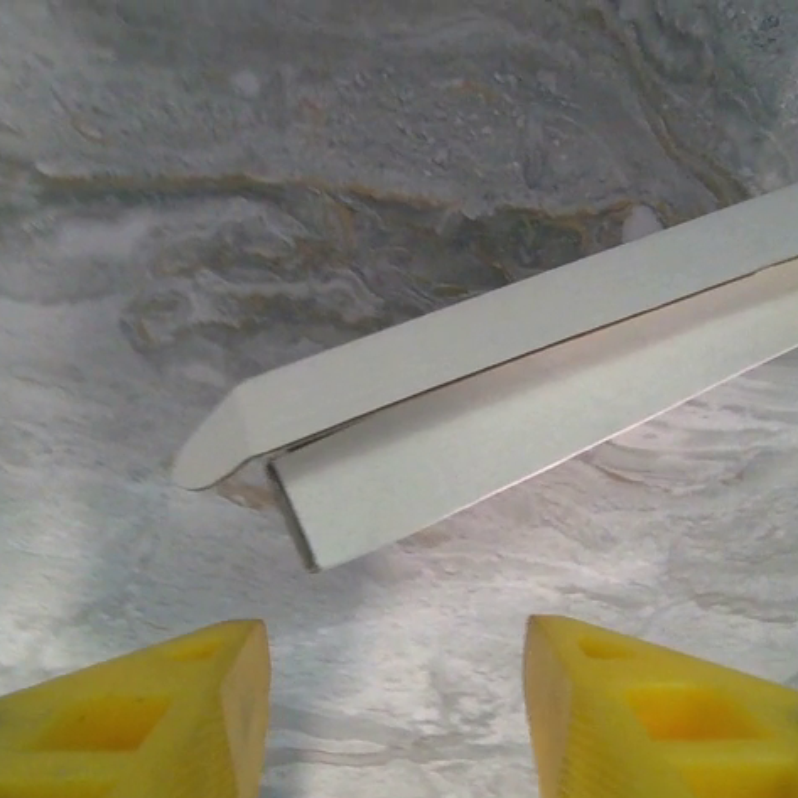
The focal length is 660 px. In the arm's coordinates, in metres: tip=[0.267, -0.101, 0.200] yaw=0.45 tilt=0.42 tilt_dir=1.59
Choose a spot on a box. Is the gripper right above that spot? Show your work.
Box: pixel (560, 395)
Going straight down, the gripper lands at: (351, 552)
Error right in the picture ≈ 0.049 m
Error up in the picture ≈ 0.033 m
Picture right, in the arm's axes = (cos(yaw), sin(yaw)) = (cos(0.45), sin(0.45)) = (0.900, 0.435)
Picture up, in the arm's axes = (-sin(yaw), cos(yaw)) = (-0.435, 0.900)
Move = error right × picture right + error up × picture up = 0.049 × (0.900, 0.435) + 0.033 × (-0.435, 0.900) = (0.030, 0.051) m
Goal = tip + move = (0.267, -0.101) + (0.030, 0.051) = (0.297, -0.050) m
Distance to move = √(0.030² + 0.051²) = 0.059 m
Lined up (within 0.02 m)? 0.059 ≥ 0.02, so no
